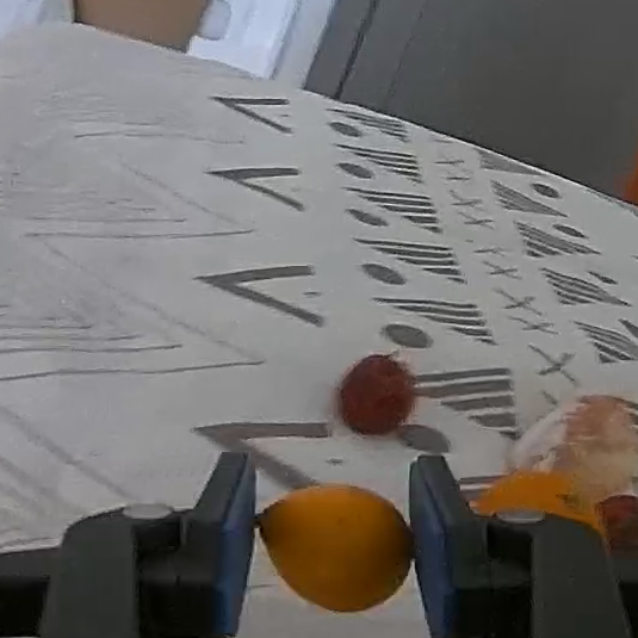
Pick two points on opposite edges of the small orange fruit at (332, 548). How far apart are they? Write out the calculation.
Real size ≈ 2.1 cm
Edges: (280, 575), (399, 515)
Apparent size = √((399 - 280)² + (575 - 515)²) = 133 px
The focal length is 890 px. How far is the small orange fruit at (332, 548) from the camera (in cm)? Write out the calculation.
Distance = focal length × real size / apparent size = 890 × 2.1 / 133 = 14.1 cm
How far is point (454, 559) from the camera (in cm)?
10.4
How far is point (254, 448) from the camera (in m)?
0.25
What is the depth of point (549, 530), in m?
0.10
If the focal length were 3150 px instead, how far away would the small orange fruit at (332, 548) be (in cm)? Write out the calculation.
Distance = focal length × real size / apparent size = 3150 × 2.1 / 133 = 49.7 cm
